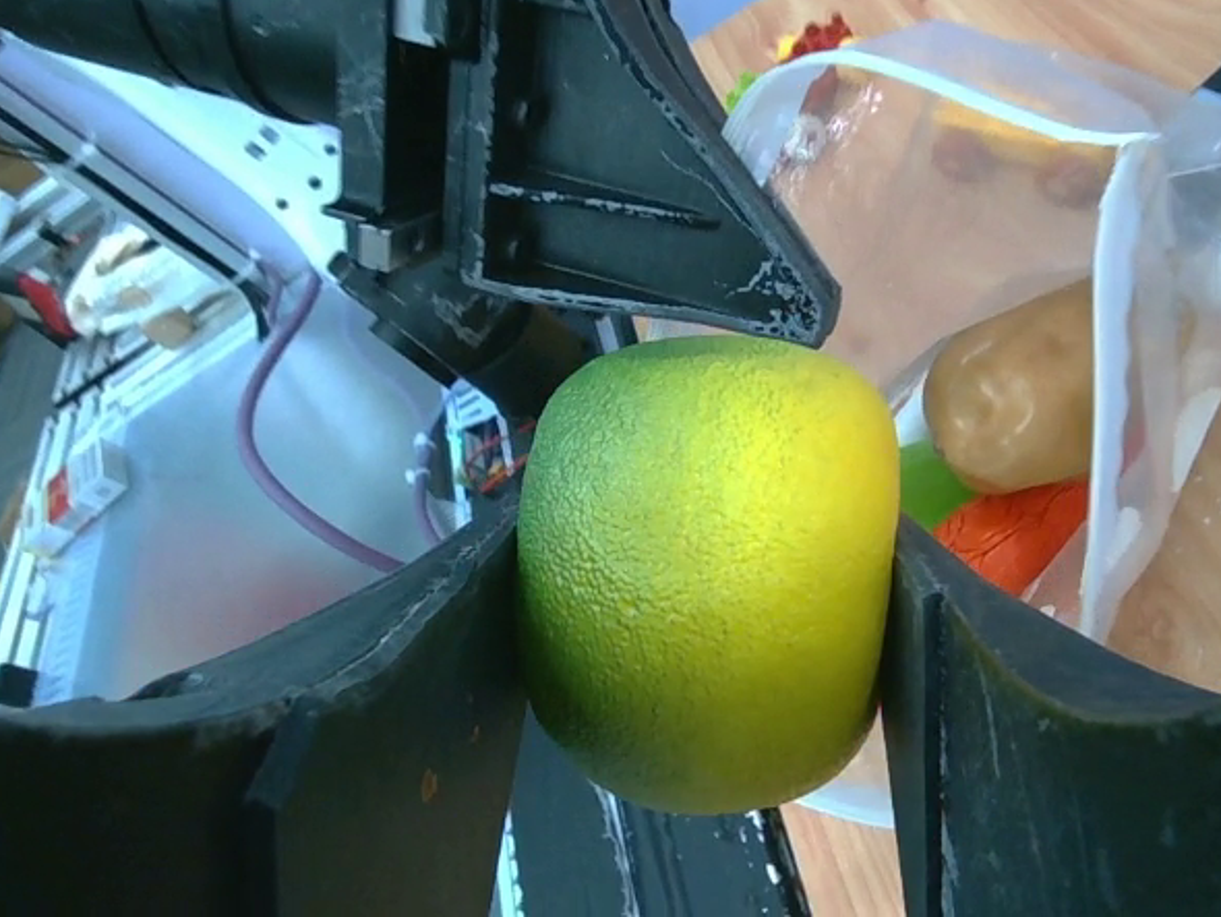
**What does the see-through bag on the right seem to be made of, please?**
It seems to be made of translucent plastic.

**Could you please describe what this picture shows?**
A black gripper holds a green and yellow citrus fruit, with a translucent bag holding a brown potato-like item and other colourful items on a wood-grain surface nearby.

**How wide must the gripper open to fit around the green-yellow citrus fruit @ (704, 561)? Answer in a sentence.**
The real width of the green-yellow citrus fruit @ (704, 561) is roughly 0.047 m.

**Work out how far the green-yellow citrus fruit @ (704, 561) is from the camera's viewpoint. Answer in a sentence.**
By my estimate, the green-yellow citrus fruit @ (704, 561) is 0.104 m from the camera.

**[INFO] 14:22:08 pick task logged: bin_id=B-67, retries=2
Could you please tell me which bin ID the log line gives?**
B-67

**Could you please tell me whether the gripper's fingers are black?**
Yes, they are black.

